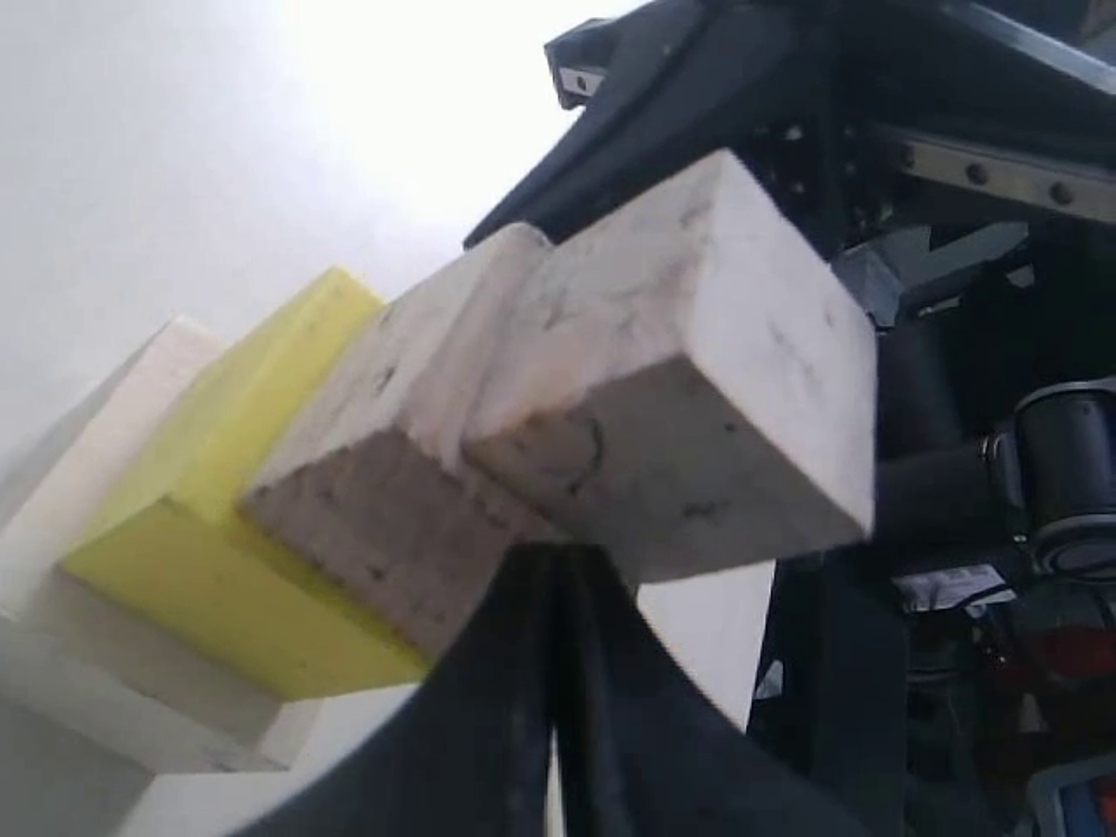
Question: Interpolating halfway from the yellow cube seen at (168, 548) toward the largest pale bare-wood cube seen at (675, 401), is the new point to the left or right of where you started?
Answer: right

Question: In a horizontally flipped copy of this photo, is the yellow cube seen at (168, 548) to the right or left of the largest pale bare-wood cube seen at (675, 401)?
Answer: right

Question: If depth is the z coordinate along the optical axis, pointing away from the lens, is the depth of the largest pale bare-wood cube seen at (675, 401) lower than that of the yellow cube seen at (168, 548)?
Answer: yes

